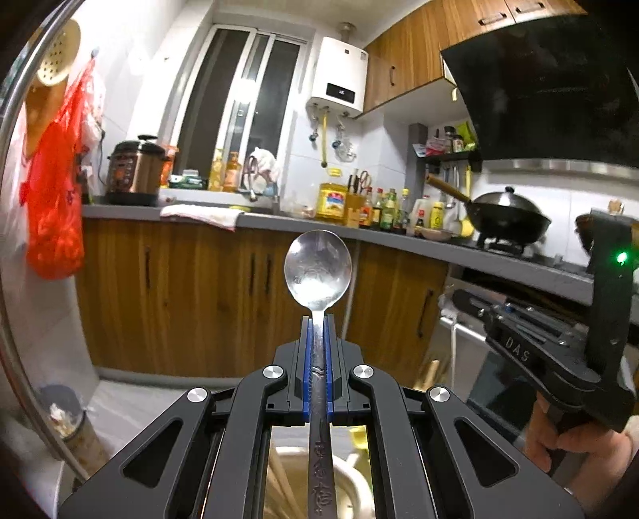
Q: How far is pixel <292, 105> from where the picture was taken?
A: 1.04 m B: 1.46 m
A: B
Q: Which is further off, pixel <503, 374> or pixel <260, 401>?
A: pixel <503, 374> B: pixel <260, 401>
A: A
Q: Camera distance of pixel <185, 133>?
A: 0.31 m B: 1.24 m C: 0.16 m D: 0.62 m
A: B
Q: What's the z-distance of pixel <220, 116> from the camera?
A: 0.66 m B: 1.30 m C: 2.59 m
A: B
